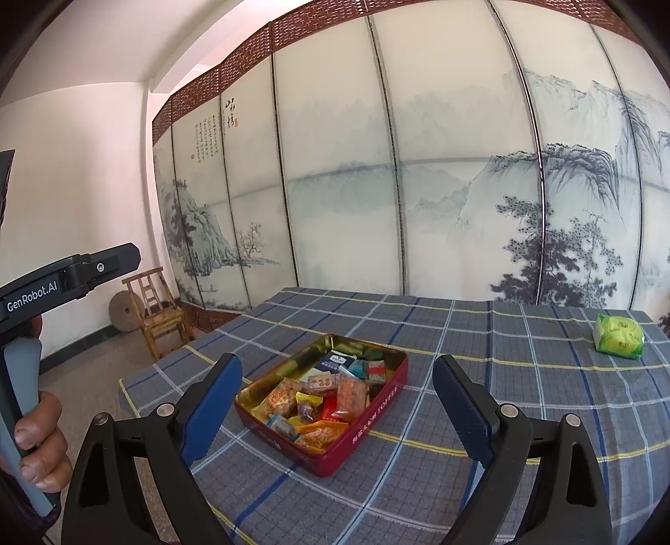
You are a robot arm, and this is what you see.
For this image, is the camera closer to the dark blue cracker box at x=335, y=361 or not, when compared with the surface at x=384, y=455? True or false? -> False.
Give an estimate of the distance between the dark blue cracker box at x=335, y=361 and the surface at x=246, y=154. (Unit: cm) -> 114.1 centimetres.
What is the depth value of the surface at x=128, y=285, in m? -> 1.603 metres.
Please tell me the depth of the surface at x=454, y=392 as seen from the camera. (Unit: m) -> 0.085 metres.
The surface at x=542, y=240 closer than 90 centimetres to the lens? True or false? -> True.
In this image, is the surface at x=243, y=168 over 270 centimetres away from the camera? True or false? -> False.
